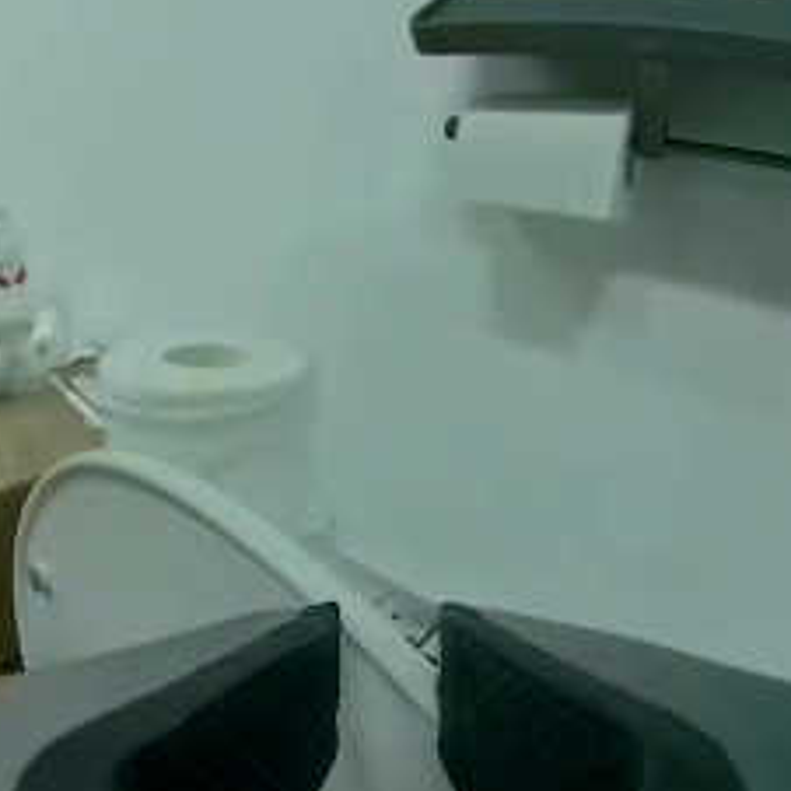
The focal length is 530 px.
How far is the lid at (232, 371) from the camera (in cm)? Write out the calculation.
Physical size ≈ 9.8 cm
Edges: (99, 371), (309, 371)
Size in the image = 309 - 99 = 210 px
Distance from the camera = focal length * physical size / size in the image = 530 * 9.8 / 210 = 24.7 cm
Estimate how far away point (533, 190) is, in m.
0.29
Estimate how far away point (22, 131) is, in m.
0.80
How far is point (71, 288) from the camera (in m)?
0.77
